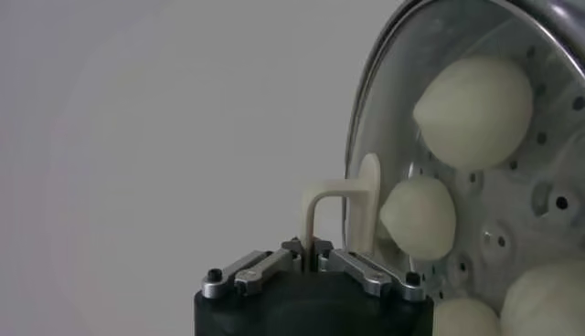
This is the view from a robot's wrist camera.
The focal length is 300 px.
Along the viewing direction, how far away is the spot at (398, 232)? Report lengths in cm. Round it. 27 centimetres
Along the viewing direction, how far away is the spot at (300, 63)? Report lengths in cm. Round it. 44 centimetres
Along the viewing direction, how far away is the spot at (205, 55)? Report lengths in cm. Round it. 42 centimetres
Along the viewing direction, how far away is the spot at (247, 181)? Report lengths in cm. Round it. 47 centimetres
